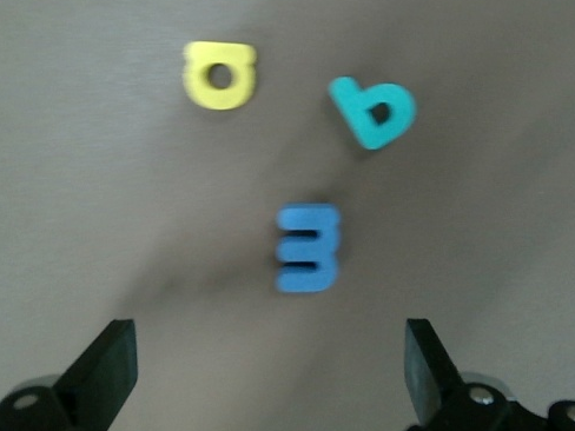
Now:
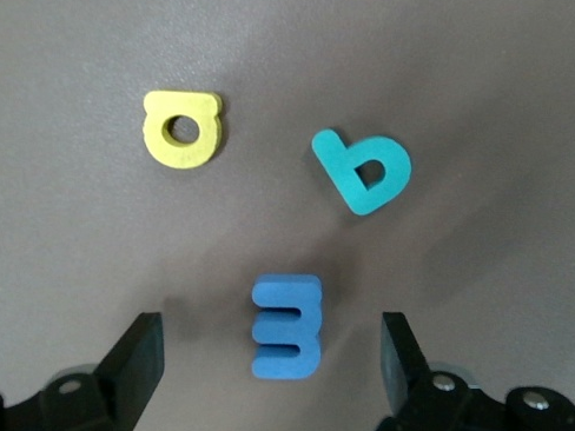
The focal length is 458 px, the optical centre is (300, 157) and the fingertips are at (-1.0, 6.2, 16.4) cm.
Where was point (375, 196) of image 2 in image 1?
[384, 133]
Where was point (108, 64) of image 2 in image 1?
[152, 18]
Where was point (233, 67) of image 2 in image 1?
[264, 22]
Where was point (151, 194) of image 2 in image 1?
[190, 134]
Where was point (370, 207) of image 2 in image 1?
[379, 143]
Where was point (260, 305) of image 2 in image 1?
[284, 228]
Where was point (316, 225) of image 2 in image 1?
[333, 159]
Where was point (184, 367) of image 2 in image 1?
[204, 302]
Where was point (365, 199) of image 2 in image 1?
[375, 136]
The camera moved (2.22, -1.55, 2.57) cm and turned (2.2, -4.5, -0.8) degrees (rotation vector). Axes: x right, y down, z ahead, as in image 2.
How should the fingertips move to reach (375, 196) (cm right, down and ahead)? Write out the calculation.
Same point in image 1: (384, 133)
Lens distortion: small
With the camera's turn undone = (384, 133) rotated by (-2.2, 4.5, 0.8) degrees = (422, 152)
Shift in x = 422 - 375 = 47 px
Pixels from centre = 422 - 300 = 122 px
Depth = (focal length * move right - pixels from centre * move ahead) / shift = (458 * 2.22 - 122 * 2.57) / 47 = (1016.76 - 313.54) / 47 = 703.22 / 47 = 15.0 cm
Right of the camera = (x - centre x) * depth / focal length = (375 - 300) * 15.0 / 458 = 2.5 cm
Down from the camera = (y - centre y) * depth / focal length = (196 - 157) * 15.0 / 458 = 1.3 cm
Offset = (right, down, depth) - fingertips = (2.5, 1.3, 15.0) - (-1.0, 6.2, 16.4) = (3.5, -4.9, -1.4) cm
Between the fingers? no
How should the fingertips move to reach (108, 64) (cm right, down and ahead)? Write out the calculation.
Same point in image 1: (152, 18)
Lens distortion: small
With the camera's turn undone = (152, 18) rotated by (-2.2, 4.5, 0.8) degrees = (194, 38)
Shift in x = 194 - 108 = 86 px
Pixels from centre = 194 - 300 = -106 px
Depth = (focal length * move right - pixels from centre * move ahead) / shift = (458 * 2.22 - (-106) * 2.57) / 86 = (1016.76 - (-272.42)) / 86 = 1289.18 / 86 = 15.0 cm
Right of the camera = (x - centre x) * depth / focal length = (108 - 300) * 15.0 / 458 = -6.3 cm
Down from the camera = (y - centre y) * depth / focal length = (64 - 157) * 15.0 / 458 = -3.0 cm
Offset = (right, down, depth) - fingertips = (-6.3, -3.0, 15.0) - (-1.0, 6.2, 16.4) = (-5.3, -9.2, -1.4) cm
Between the fingers? no
